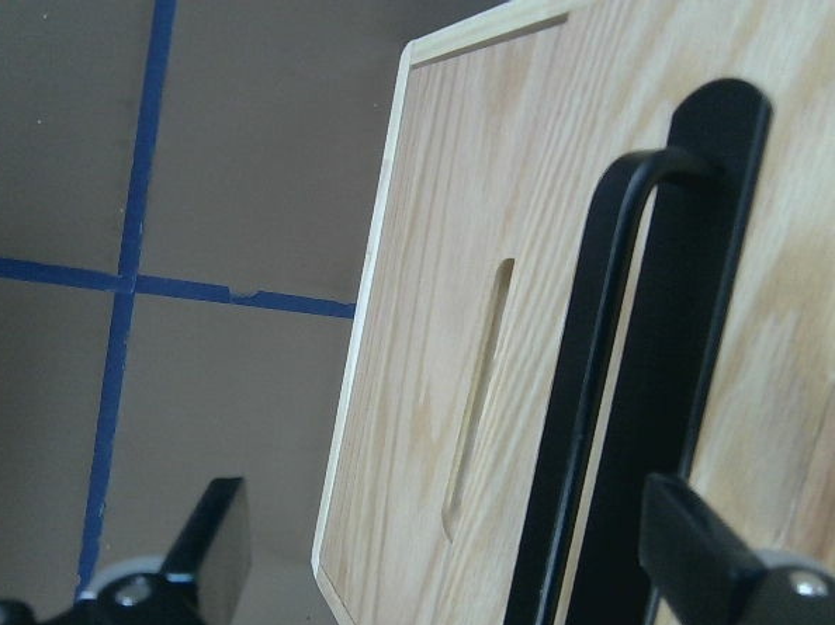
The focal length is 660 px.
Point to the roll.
I don't see any roll in this image.
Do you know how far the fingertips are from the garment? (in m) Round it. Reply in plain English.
I can't see the garment here.
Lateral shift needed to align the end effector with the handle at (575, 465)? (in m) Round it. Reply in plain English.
From here, 0.03 m right.
